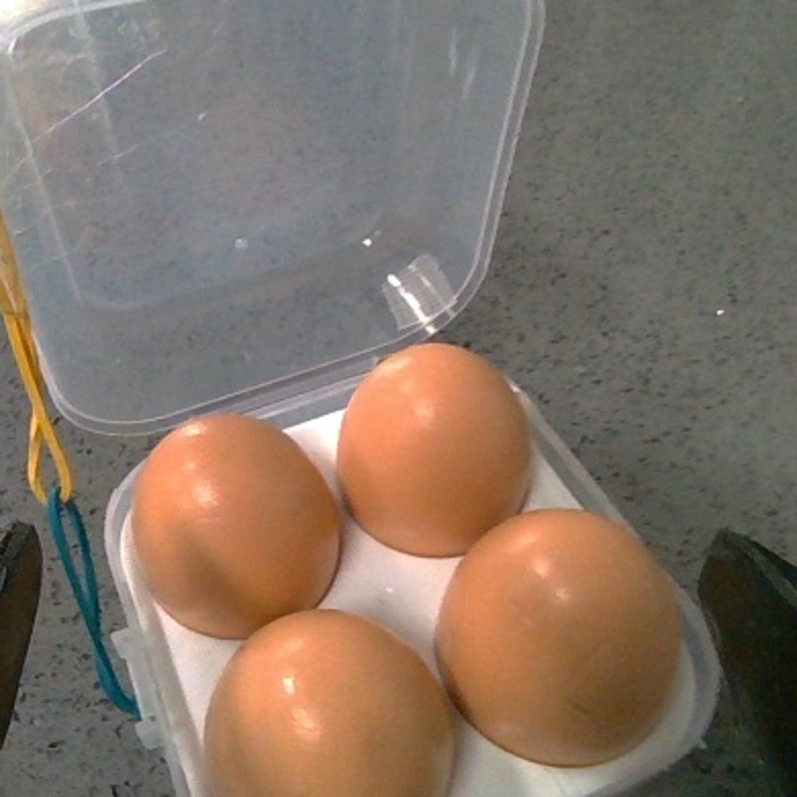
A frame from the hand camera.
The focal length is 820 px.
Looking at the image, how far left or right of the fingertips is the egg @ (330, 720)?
Something like 0.1 inches to the left.

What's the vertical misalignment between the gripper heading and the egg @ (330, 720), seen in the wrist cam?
Just 1.5 inches down.

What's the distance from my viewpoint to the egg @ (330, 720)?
It's roughly 4.8 inches from the lens.

